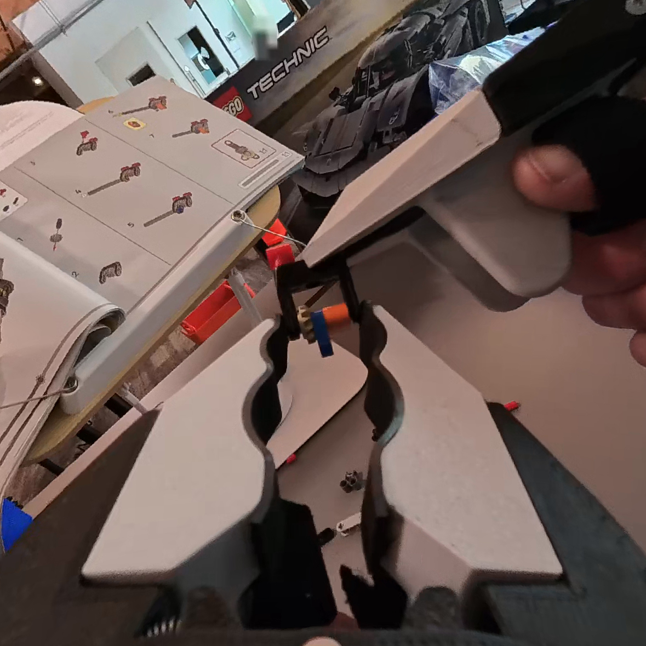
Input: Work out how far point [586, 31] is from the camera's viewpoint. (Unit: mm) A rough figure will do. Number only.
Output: 113
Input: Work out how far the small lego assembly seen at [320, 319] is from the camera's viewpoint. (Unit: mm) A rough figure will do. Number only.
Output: 140
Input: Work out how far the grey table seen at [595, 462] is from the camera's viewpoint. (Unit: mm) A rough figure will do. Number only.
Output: 247
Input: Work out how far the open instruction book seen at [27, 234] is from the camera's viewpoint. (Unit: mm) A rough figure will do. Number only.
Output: 375
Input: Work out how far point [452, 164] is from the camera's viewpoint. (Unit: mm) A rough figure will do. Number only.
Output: 124
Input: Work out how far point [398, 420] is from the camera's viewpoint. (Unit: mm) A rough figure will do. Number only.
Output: 88
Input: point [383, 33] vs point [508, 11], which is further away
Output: point [508, 11]
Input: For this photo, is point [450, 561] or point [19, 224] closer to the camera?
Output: point [450, 561]
